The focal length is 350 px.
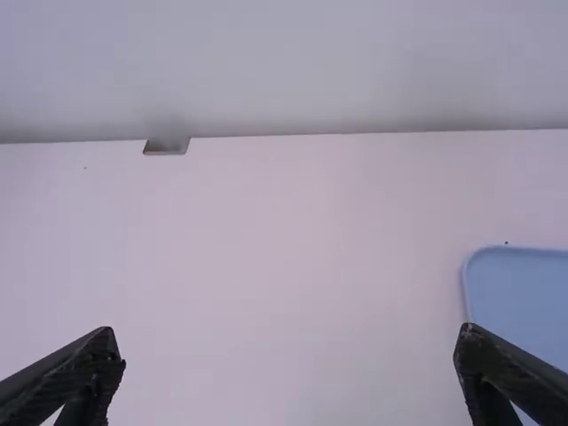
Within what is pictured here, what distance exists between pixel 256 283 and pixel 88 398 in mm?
279

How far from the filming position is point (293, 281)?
356 millimetres

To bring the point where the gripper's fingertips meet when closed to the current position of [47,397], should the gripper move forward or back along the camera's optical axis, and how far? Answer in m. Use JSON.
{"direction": "back", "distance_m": 0.027}

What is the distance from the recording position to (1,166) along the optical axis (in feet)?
1.657

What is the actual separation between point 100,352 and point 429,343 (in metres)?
0.294

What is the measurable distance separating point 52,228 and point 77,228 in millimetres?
34

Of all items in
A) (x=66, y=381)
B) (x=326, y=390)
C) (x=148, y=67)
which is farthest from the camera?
(x=148, y=67)

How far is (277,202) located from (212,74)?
0.179m

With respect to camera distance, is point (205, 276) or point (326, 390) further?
point (205, 276)

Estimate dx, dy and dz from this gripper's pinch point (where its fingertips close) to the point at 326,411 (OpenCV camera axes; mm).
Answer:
(34, 128, 195)

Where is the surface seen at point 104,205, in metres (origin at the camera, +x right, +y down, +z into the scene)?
(-0.231, -0.015, 0.442)

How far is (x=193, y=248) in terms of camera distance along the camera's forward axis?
39.2 centimetres

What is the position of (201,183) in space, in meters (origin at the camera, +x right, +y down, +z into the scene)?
(-0.107, -0.043, 0.444)

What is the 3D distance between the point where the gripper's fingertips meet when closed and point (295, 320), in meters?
0.248

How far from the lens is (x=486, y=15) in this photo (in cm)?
34.4

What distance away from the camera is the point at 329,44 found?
0.385 m

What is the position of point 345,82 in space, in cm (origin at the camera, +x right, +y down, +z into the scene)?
(7.4, -16.4, 42.4)

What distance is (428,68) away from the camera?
398 millimetres

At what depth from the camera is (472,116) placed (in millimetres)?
448

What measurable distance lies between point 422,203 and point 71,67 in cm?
46.1

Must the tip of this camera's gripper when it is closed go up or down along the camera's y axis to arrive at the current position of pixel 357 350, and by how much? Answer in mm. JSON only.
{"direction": "down", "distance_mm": 85}

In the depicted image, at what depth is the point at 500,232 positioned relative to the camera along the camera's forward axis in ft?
1.182

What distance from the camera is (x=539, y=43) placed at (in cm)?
36.3

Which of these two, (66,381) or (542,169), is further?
(542,169)

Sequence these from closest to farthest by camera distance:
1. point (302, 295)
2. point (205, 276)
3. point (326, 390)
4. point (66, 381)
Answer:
1. point (66, 381)
2. point (326, 390)
3. point (302, 295)
4. point (205, 276)

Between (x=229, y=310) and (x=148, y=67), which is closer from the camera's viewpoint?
(x=229, y=310)

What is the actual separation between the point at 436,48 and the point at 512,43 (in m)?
0.077
